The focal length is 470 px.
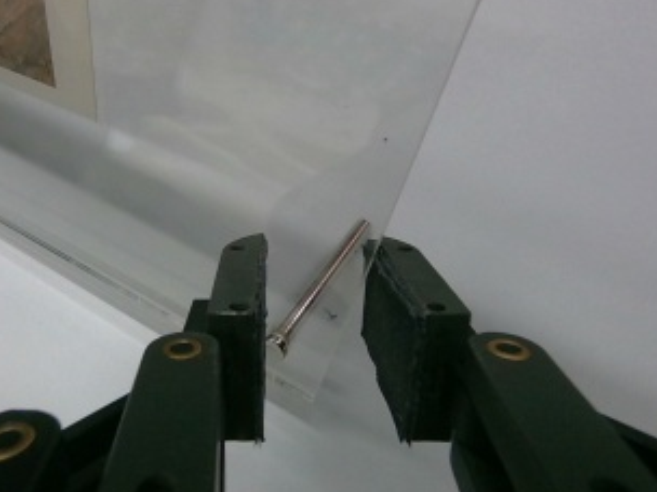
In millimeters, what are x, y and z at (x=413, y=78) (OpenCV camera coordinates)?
(38, -75, 215)

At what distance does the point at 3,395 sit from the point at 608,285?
8.05 inches

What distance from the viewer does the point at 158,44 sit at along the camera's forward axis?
0.21m

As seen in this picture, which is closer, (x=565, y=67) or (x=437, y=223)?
(x=437, y=223)

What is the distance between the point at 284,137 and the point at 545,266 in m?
0.11

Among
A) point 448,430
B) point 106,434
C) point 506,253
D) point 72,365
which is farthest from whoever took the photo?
point 506,253

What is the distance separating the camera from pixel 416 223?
180 millimetres

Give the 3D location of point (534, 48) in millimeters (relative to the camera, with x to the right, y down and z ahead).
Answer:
(98, -95, 237)

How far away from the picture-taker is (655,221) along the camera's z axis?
18.9cm

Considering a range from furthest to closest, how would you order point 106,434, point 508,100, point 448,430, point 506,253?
point 508,100
point 506,253
point 448,430
point 106,434

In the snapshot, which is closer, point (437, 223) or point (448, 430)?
point (448, 430)

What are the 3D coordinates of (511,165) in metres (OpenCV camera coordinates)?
(0.073, -0.033, 0.198)

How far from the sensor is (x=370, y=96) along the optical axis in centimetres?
21.0

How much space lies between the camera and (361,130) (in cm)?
20.0

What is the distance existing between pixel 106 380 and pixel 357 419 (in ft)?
0.27

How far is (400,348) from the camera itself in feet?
0.28

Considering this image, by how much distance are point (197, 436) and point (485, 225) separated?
0.15m

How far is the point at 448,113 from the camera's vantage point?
0.689 ft

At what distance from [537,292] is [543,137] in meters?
0.07

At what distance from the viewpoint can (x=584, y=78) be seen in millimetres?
228

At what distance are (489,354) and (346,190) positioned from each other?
11.9cm

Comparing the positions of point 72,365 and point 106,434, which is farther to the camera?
point 72,365

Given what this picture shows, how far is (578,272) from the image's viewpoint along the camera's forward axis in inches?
6.87
